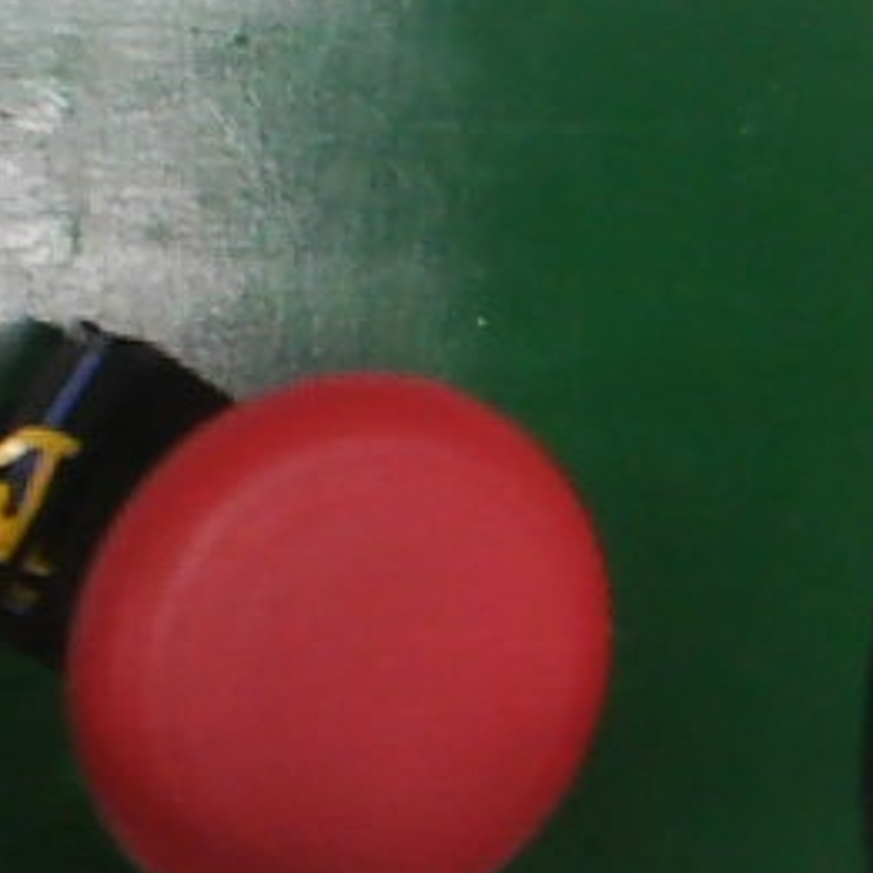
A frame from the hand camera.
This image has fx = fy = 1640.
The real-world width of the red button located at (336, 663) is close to 49 mm.
